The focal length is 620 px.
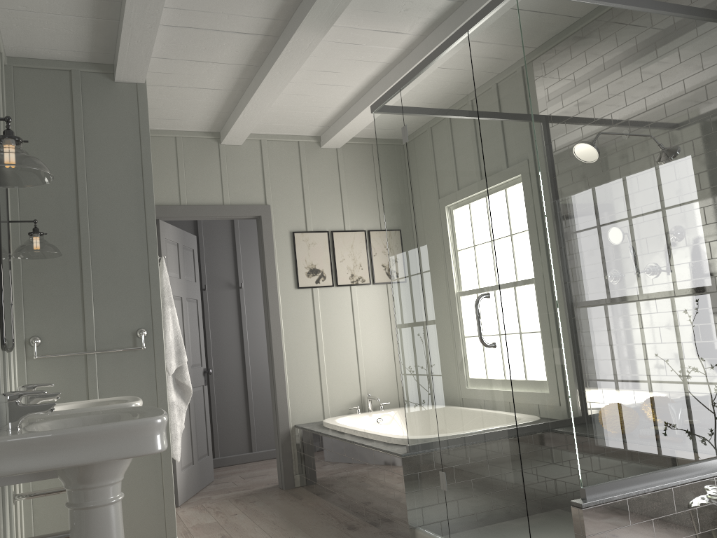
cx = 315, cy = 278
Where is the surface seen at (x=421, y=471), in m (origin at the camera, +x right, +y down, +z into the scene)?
(0.54, 0.98, 3.14)

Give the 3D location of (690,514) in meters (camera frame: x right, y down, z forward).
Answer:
(1.36, 0.85, 2.24)

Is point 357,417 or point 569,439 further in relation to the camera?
point 357,417

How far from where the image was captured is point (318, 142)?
517 centimetres

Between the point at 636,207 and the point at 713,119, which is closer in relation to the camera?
the point at 636,207

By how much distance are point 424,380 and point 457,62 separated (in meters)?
1.50

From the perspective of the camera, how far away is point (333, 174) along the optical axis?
5.18m

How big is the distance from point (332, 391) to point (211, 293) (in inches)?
68.3

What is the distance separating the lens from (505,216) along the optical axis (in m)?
2.44

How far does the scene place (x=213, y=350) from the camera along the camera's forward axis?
234 inches

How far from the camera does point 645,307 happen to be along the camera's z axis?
7.73ft

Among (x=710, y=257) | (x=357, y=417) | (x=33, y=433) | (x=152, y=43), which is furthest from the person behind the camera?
(x=357, y=417)

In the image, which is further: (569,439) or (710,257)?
(710,257)

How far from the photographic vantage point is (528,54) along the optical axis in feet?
7.56

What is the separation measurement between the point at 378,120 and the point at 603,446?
200cm

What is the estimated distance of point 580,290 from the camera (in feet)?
7.38

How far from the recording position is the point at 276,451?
4758 millimetres

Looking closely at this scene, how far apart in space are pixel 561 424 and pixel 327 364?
2.84 m

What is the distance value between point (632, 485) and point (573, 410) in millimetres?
352

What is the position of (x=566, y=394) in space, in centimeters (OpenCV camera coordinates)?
(89, 41, 219)

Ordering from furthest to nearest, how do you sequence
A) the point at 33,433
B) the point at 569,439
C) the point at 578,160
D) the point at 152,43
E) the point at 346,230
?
the point at 346,230 > the point at 152,43 > the point at 578,160 > the point at 569,439 > the point at 33,433

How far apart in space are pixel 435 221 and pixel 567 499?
1.31m

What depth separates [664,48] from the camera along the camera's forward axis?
8.47 ft
